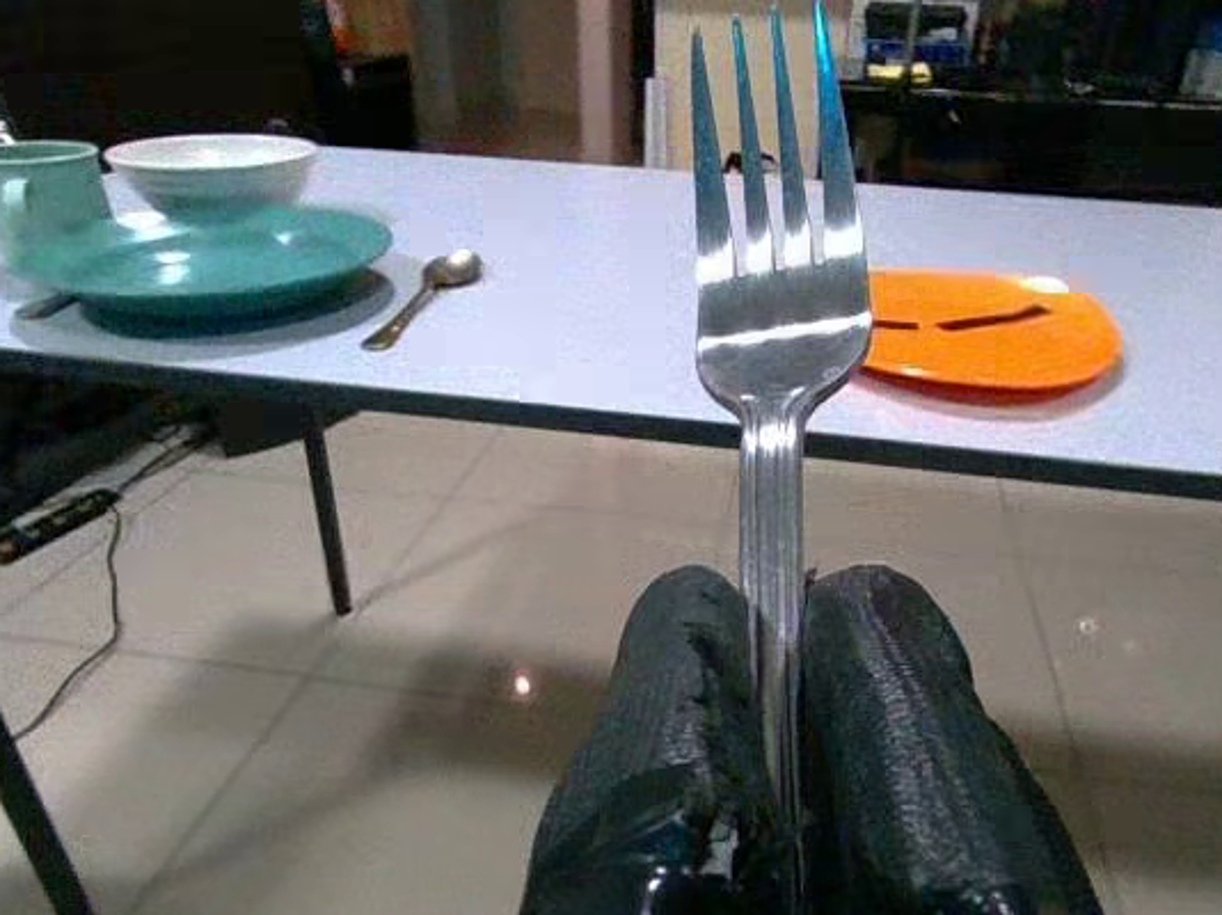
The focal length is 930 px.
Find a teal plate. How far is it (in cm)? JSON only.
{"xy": [268, 261], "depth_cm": 63.6}
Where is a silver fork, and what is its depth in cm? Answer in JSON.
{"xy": [781, 309], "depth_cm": 12.4}
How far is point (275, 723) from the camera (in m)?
1.194
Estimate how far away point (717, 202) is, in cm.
13.1
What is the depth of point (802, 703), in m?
0.086
